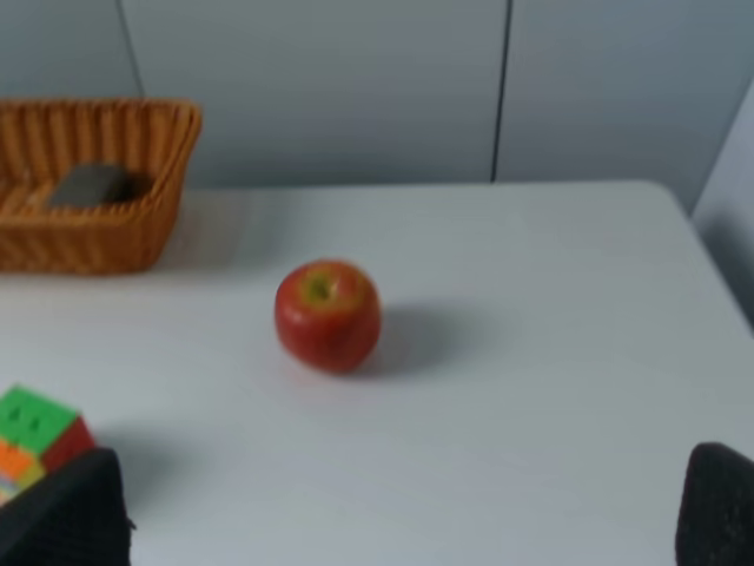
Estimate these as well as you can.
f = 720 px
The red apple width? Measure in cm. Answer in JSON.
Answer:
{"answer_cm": 7.4}
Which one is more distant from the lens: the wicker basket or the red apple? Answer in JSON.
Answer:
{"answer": "wicker basket"}
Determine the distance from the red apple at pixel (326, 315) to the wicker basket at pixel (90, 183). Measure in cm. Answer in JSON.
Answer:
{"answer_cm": 31.1}
